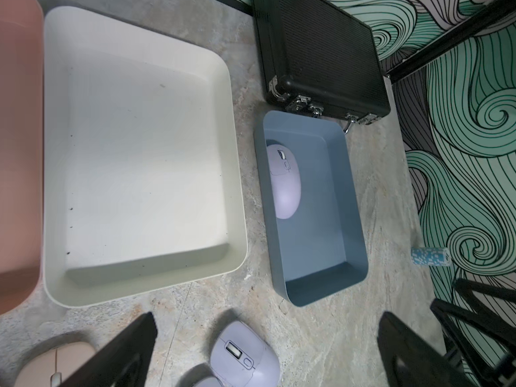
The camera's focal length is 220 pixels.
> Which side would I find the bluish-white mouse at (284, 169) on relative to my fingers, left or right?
right
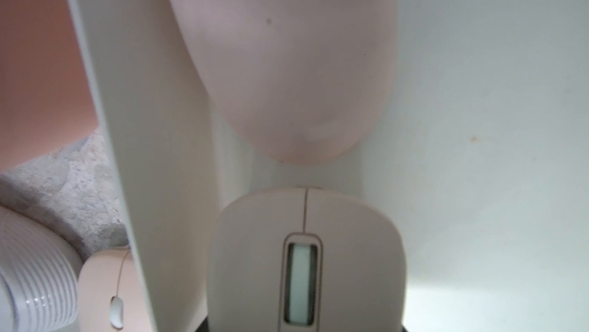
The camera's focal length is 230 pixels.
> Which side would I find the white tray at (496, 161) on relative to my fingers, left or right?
right
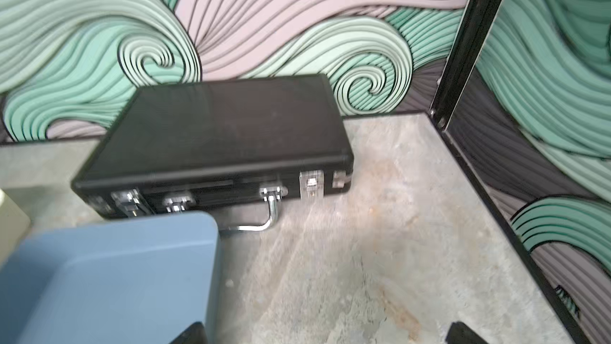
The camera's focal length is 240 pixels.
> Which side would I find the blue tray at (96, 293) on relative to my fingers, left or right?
left
